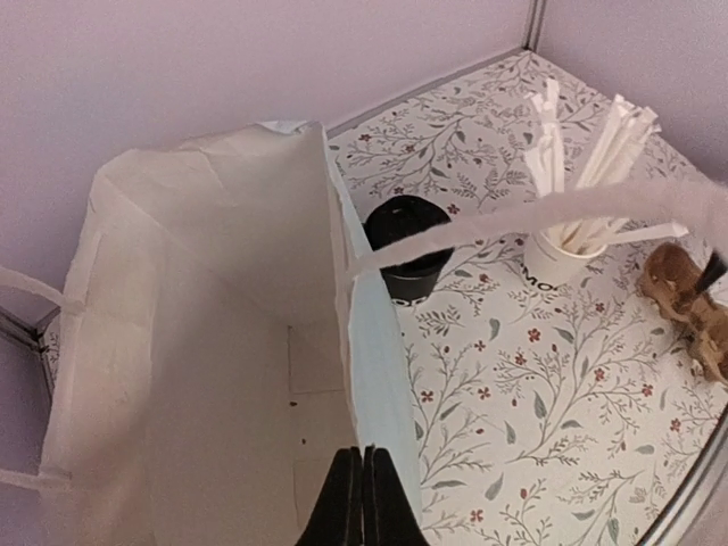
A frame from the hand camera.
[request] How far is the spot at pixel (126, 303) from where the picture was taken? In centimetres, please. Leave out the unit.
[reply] 17.3
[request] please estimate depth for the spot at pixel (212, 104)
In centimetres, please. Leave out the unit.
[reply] 46.4
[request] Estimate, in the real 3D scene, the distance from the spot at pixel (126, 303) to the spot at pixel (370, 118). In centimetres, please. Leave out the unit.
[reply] 54.1
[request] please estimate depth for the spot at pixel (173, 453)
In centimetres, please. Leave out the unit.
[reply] 17.8
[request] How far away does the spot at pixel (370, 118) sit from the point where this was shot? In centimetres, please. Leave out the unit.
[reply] 62.3
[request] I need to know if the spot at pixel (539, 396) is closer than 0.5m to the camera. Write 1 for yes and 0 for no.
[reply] 1
